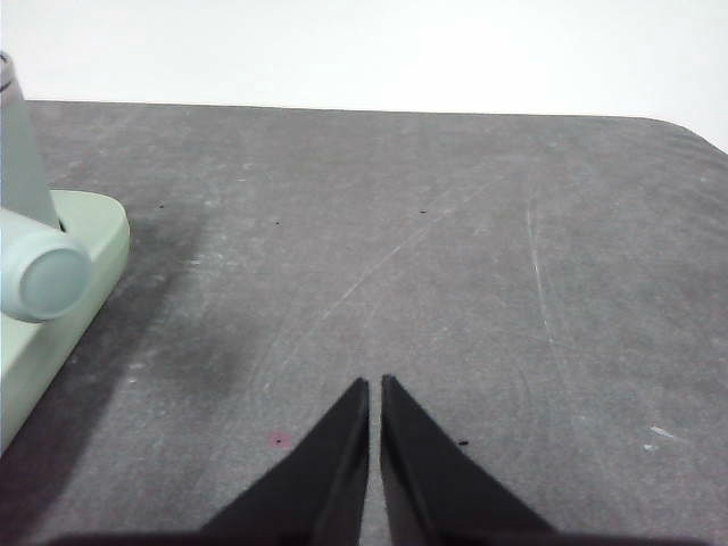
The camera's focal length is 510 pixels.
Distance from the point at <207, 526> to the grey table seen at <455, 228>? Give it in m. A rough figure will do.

0.38

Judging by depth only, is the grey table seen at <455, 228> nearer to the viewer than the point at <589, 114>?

Yes

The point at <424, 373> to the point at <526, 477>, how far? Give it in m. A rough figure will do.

0.08

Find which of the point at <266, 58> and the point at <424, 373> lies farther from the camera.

point at <266, 58>

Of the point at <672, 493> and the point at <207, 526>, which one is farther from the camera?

point at <672, 493>

